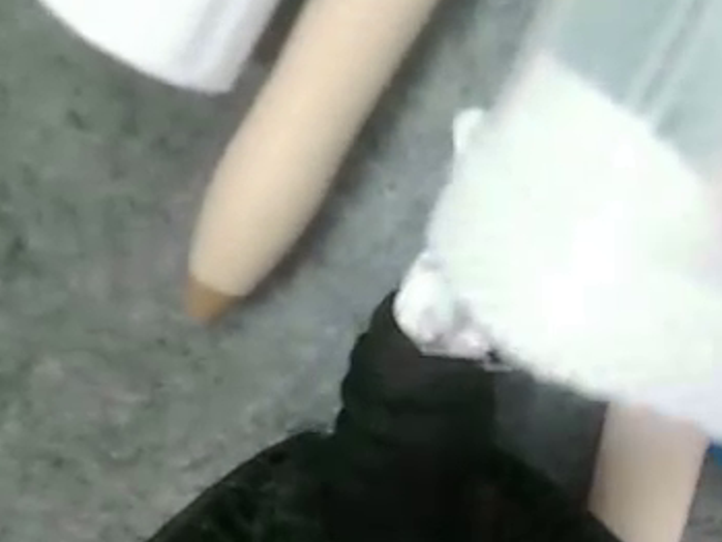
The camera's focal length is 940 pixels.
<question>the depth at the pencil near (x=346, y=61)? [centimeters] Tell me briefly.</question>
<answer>Depth: 8.7 cm.</answer>
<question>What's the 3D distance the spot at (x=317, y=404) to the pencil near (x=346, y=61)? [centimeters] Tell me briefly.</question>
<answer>Just about 4.2 cm.</answer>
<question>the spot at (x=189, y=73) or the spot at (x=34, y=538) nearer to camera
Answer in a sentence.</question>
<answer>The spot at (x=189, y=73) is closer.</answer>
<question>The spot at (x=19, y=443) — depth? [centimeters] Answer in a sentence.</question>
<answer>The spot at (x=19, y=443) sits about 11.9 cm away.</answer>
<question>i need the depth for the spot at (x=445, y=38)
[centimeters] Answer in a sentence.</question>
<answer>That's 9.3 cm.</answer>
